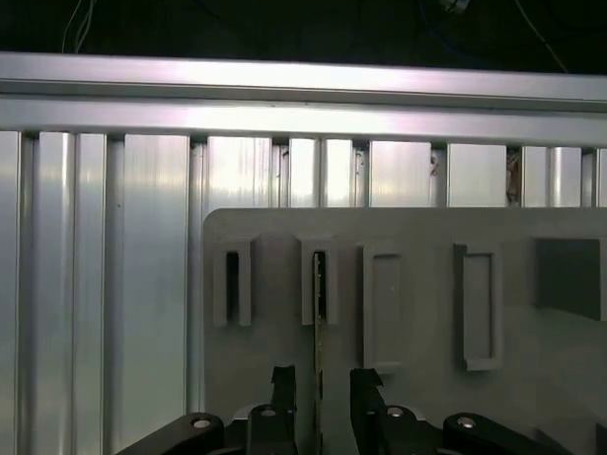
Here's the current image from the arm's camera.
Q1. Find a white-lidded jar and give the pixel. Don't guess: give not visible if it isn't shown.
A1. not visible

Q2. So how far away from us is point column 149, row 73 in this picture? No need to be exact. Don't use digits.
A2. seven inches

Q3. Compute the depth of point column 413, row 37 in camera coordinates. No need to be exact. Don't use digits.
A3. forty-two inches

